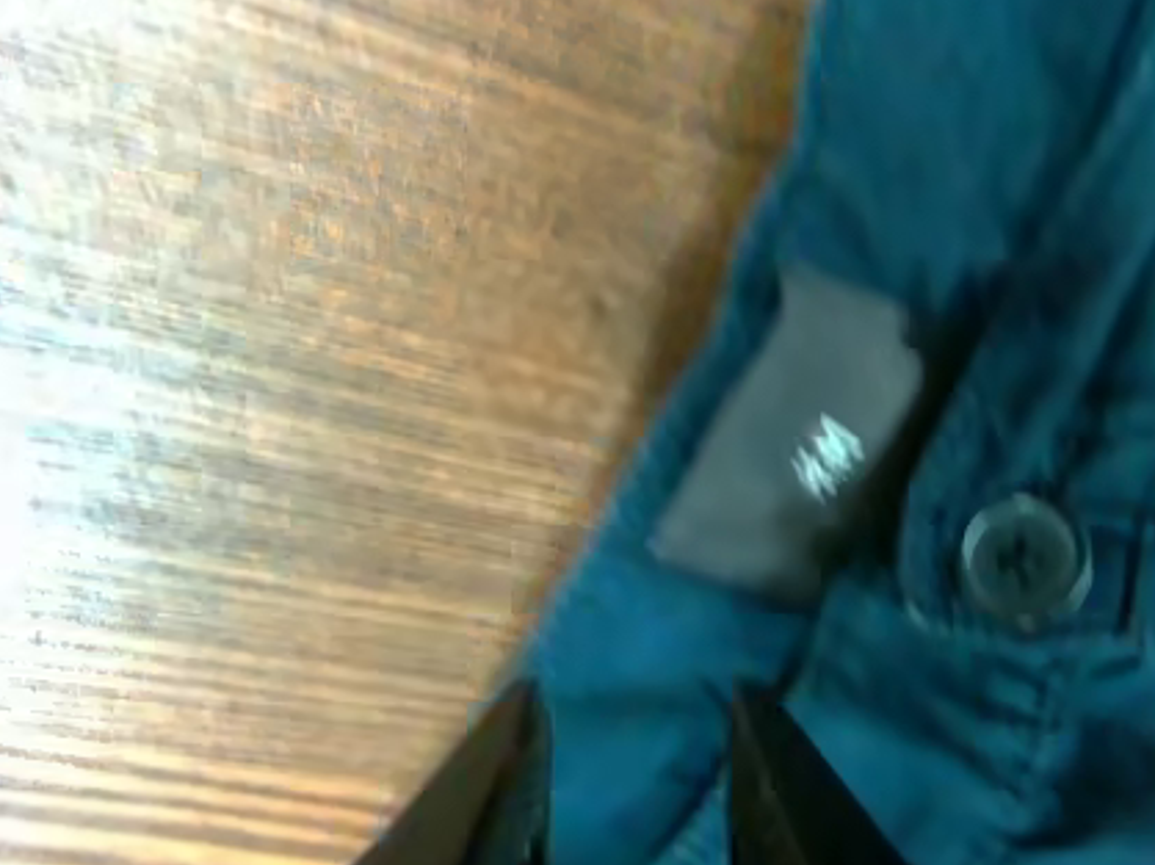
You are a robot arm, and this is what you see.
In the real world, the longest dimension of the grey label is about 4.4 centimetres.
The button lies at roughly 12.9 centimetres from the camera.
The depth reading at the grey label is 11.7 centimetres.
